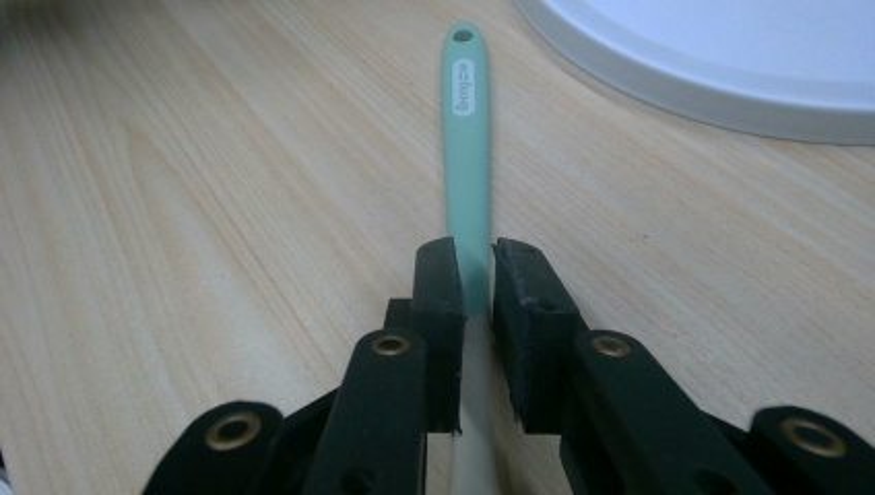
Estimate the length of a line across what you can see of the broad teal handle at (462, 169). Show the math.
Real size ≈ 1.3 cm
Edge pixels: (444, 169), (490, 169)
Apparent size = 490 - 444 = 46 px
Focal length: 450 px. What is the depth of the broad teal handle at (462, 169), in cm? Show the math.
Depth = focal length * real size / apparent size = 450 * 1.3 / 46 = 12.7 cm
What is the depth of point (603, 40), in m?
0.136
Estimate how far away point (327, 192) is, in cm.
13.8
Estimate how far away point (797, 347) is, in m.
0.103
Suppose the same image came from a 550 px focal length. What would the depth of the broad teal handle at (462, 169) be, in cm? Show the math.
Depth = focal length * real size / apparent size = 550 * 1.3 / 46 = 15.5 cm
